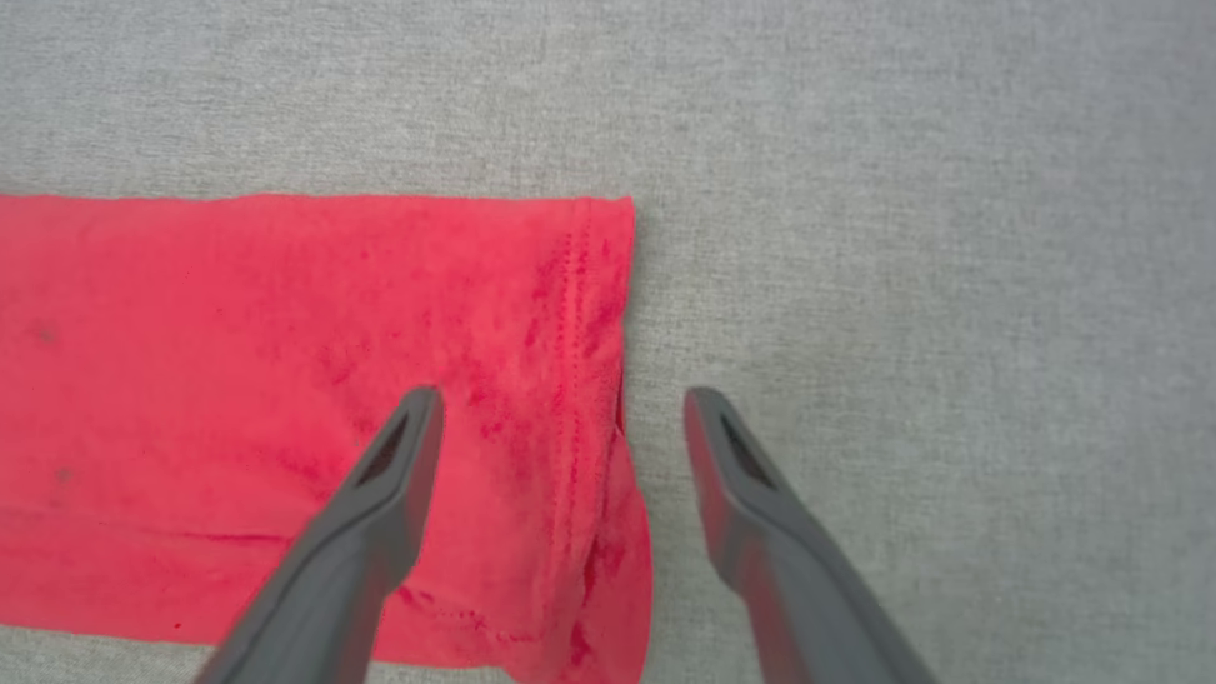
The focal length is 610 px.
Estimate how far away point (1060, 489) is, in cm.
16.0
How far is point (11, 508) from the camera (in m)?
0.174
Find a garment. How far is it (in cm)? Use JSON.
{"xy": [123, 368], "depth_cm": 16.8}
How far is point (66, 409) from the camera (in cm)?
17.0
